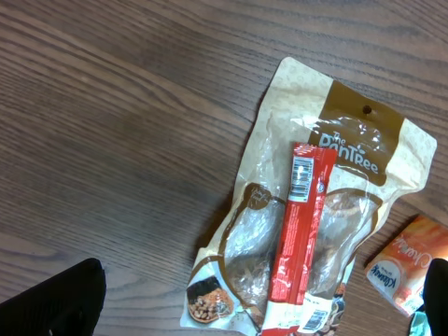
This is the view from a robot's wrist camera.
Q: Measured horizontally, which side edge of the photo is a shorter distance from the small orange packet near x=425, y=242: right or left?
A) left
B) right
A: B)
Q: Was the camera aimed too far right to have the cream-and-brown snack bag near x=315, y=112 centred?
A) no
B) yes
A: A)
